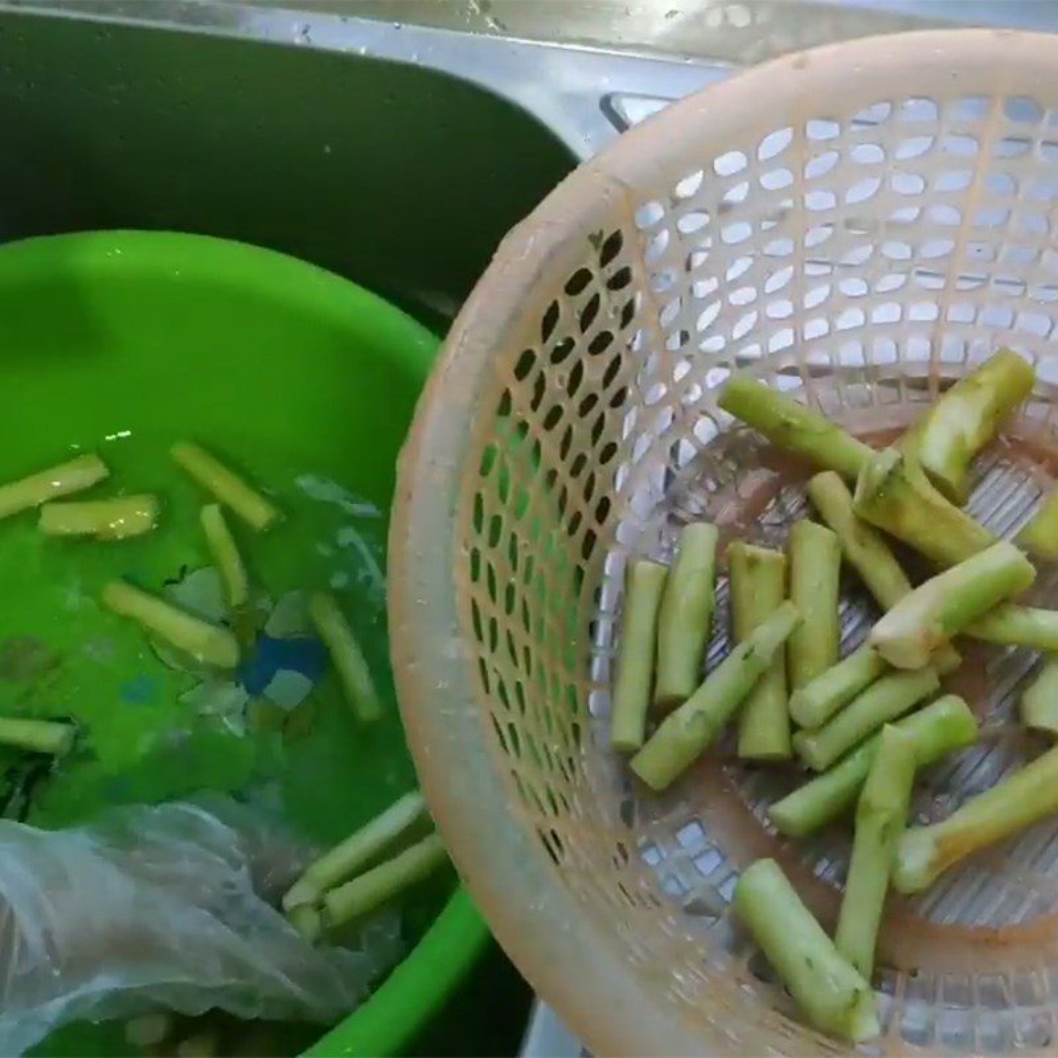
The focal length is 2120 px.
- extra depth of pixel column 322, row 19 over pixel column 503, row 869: 192 millimetres
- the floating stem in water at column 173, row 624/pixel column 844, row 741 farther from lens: The floating stem in water at column 173, row 624
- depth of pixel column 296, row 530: 753 millimetres
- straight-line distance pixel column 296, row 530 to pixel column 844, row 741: 237 millimetres
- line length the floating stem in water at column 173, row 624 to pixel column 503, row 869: 261 millimetres
